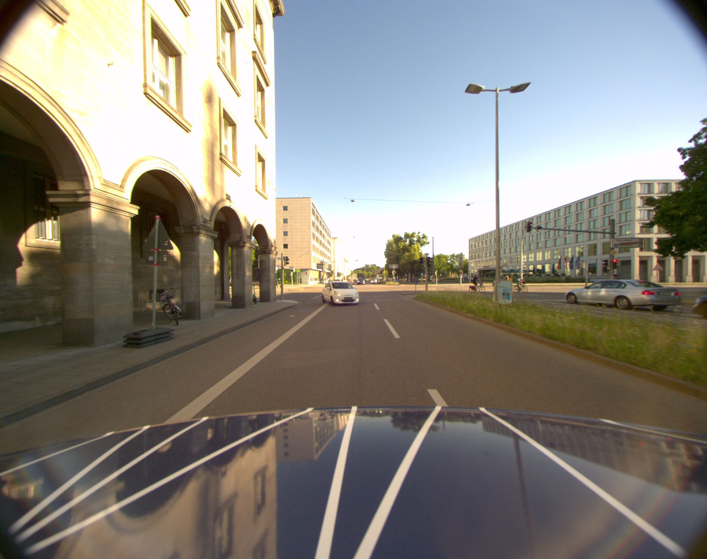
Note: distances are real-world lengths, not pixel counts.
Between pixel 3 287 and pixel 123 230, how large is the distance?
373 centimetres

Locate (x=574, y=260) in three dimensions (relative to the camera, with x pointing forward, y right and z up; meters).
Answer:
(64.07, 56.79, 5.52)

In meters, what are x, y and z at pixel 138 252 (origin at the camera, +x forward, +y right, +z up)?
(5.88, -5.12, 0.71)

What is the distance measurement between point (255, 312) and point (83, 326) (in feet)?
22.6

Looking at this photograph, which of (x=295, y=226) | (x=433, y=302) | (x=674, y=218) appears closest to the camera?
(x=433, y=302)

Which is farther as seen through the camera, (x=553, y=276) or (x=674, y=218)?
(x=553, y=276)

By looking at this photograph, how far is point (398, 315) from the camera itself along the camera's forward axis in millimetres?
10834

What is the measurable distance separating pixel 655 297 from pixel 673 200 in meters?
14.2

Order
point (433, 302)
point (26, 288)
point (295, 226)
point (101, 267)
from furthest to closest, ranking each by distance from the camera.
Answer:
point (295, 226)
point (433, 302)
point (26, 288)
point (101, 267)

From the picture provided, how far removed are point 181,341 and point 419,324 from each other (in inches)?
282

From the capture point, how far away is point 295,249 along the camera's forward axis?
6519 cm

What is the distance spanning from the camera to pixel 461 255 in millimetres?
55612

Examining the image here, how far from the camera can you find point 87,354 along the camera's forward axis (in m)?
5.34

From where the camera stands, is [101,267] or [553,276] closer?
[101,267]

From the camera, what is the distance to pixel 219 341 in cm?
714

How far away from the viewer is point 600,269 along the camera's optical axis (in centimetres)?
6340

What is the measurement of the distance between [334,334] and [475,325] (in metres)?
4.54

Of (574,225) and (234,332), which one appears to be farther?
(574,225)

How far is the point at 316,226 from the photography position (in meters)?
72.3

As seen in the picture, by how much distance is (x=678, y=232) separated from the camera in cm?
1874

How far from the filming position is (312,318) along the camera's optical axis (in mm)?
10863

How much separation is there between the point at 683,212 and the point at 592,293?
12542 millimetres

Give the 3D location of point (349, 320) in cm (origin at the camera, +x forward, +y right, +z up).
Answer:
(1000, -21, -153)
